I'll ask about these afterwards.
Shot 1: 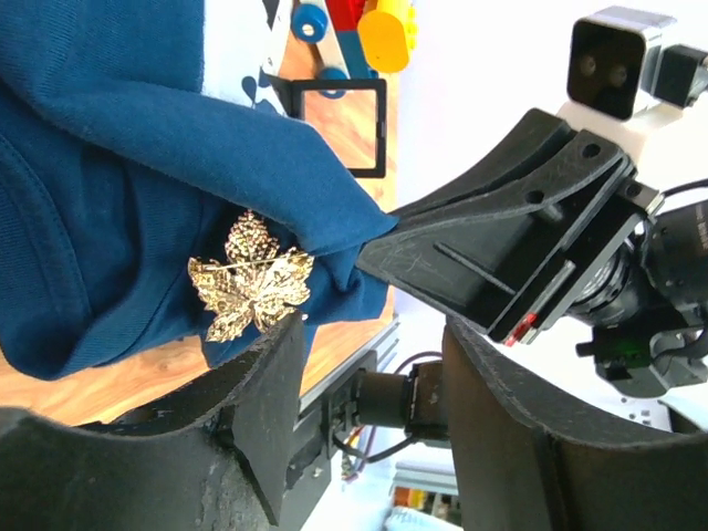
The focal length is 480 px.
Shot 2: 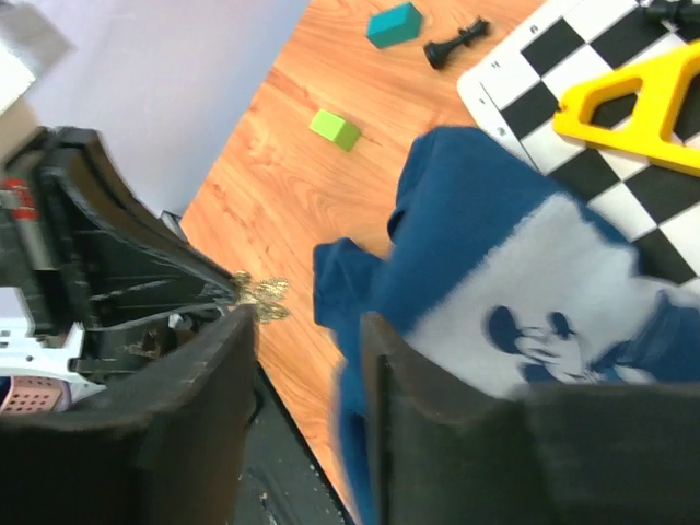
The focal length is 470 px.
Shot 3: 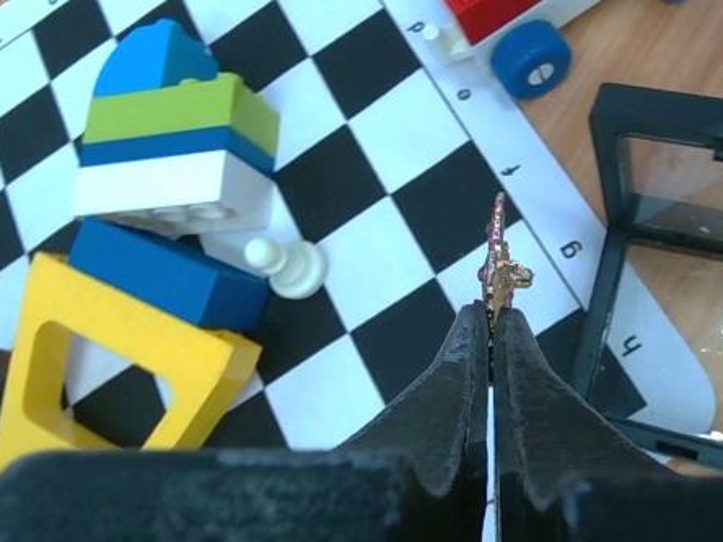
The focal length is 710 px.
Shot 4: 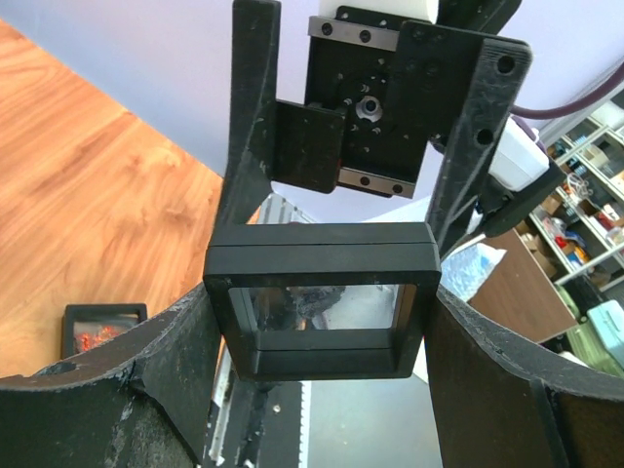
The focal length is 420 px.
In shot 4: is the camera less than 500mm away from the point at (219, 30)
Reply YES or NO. NO
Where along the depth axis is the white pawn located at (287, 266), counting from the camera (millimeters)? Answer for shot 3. Roughly 258mm
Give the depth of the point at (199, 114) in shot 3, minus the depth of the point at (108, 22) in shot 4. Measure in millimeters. -391mm
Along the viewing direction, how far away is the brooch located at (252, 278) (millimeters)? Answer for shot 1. Roughly 159mm
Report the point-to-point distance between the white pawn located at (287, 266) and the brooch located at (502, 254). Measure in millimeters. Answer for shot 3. Roughly 125mm
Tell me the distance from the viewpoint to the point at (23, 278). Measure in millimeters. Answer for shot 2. Roughly 211mm
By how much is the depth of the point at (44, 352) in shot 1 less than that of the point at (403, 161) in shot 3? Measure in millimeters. 115mm
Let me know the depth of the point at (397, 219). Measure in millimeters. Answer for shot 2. Roughly 352mm
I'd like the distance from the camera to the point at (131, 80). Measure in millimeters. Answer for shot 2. Roughly 603mm
